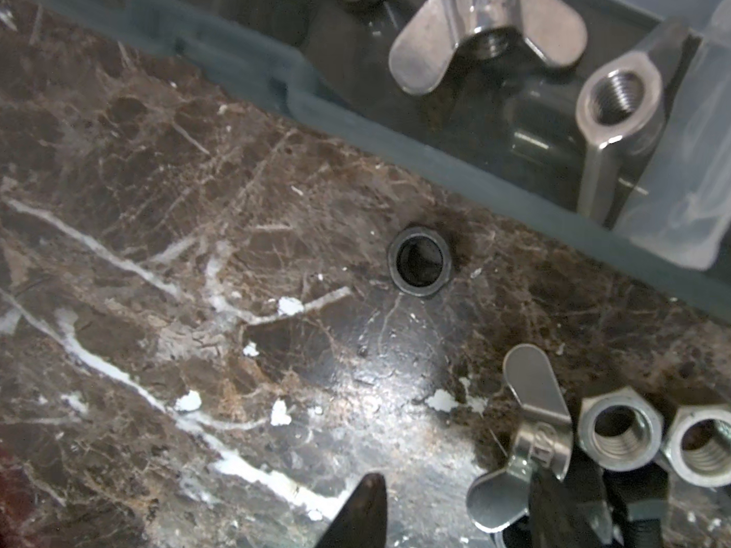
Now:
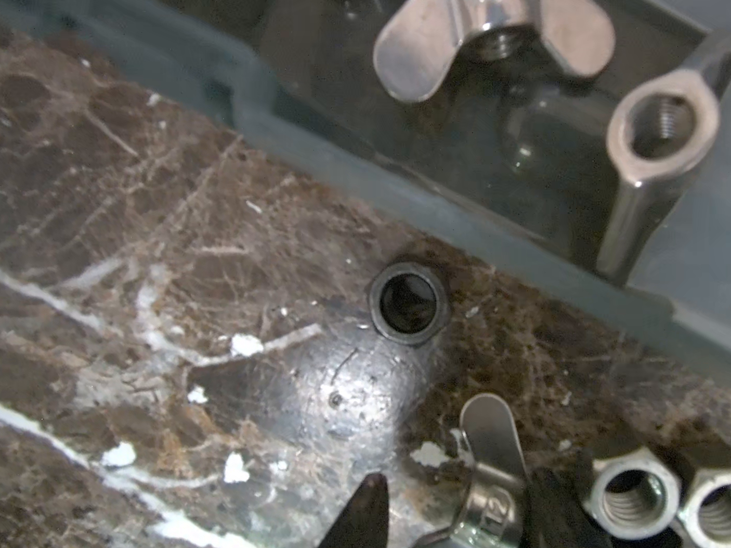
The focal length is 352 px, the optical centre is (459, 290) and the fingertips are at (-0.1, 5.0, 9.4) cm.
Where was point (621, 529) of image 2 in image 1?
[609, 462]
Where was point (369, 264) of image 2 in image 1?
[389, 234]
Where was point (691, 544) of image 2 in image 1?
[676, 478]
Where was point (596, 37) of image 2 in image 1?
[570, 33]
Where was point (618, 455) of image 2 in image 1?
[603, 393]
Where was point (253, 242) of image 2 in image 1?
[296, 219]
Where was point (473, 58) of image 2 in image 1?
[470, 58]
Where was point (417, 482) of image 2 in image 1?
[431, 425]
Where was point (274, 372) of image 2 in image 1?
[312, 328]
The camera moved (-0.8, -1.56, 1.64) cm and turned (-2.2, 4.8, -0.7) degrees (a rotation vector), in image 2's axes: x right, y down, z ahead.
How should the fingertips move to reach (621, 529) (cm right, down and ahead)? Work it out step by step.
Match in image 1: (609, 462)
Lens distortion: small
With the camera's turn undone = (609, 462) rotated by (2.2, -4.8, 0.7) degrees = (571, 442)
Disparity in y = 442 - 529 = -87 px
Pixels from centre = 442 - 290 = 152 px
Depth = (focal length · move down - pixels from centre · move ahead) / disparity = (352 · (-1.56) - 152 · 1.64) / (-87) = (-549.12 - 249.28) / (-87) = -798.4 / (-87) = 9.2 cm
Right of the camera ≈ 4.2 cm
Down from the camera ≈ 5.8 cm
From the fingertips = (right, down, depth) - fingertips = (4.2, 5.8, 9.2) - (-0.1, 5.0, 9.4) = (4.3, 0.8, -0.2) cm
If I closed now, would that point be between the fingertips? maybe
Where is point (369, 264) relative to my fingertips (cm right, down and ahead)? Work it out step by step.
Match in image 1: (389, 234)
Lens distortion: small
With the camera's turn undone = (389, 234) rotated by (2.2, -4.8, 0.7) degrees = (358, 218)
Disparity in y = 218 - 264 = -46 px
Pixels from centre = 218 - 290 = -72 px
Depth = (focal length · move down - pixels from centre · move ahead) / disparity = (352 · (-1.56) - (-72) · 1.64) / (-46) = (-549.12 - (-118.08)) / (-46) = -431.04 / (-46) = 9.4 cm
Right of the camera = (x - centre x) · depth / focal length = (369 - 459) · 9.4 / 352 = -2.4 cm
Down from the camera = (y - centre y) · depth / focal length = (264 - 290) · 9.4 / 352 = -0.7 cm
From the fingertips = (right, down, depth) - fingertips = (-2.4, -0.7, 9.4) - (-0.1, 5.0, 9.4) = (-2.3, -5.7, 0.0) cm
If I closed now, would that point be between the fingertips? no
